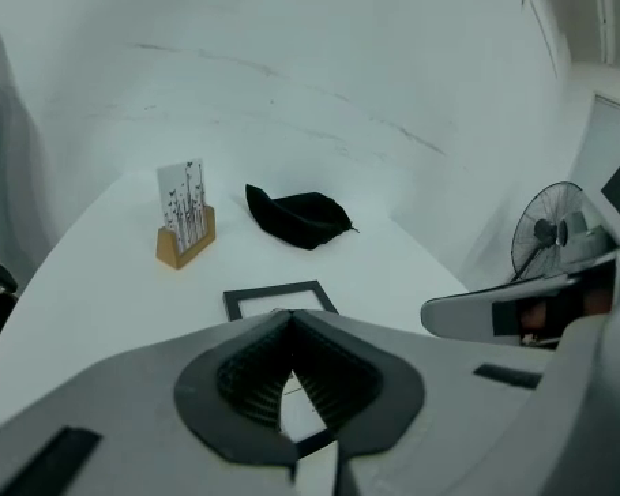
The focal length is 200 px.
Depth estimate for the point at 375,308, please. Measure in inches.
Looks like 14.5in.

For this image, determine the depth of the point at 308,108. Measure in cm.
Close to 44.3cm.

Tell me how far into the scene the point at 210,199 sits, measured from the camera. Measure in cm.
Its depth is about 44.9cm.

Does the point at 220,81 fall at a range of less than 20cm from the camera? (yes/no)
no

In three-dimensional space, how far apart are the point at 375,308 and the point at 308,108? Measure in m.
~0.478m

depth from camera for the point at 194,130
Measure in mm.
Close to 383mm.

